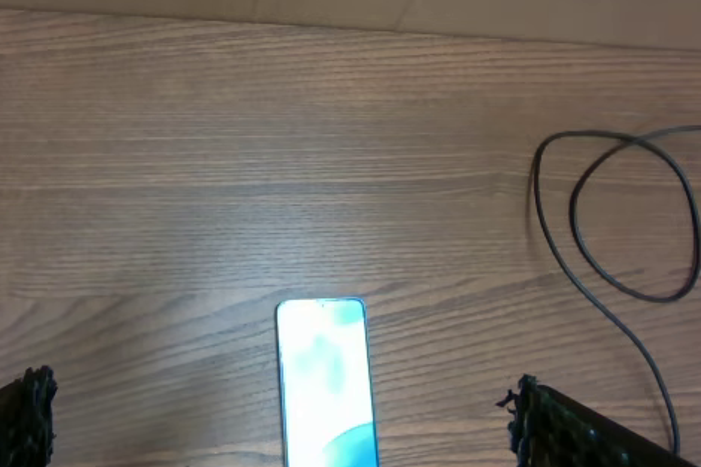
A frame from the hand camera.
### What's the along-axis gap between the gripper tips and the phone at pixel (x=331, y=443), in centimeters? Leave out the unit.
19.8

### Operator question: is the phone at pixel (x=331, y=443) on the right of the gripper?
yes

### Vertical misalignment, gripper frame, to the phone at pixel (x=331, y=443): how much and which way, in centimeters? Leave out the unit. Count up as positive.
-24.3

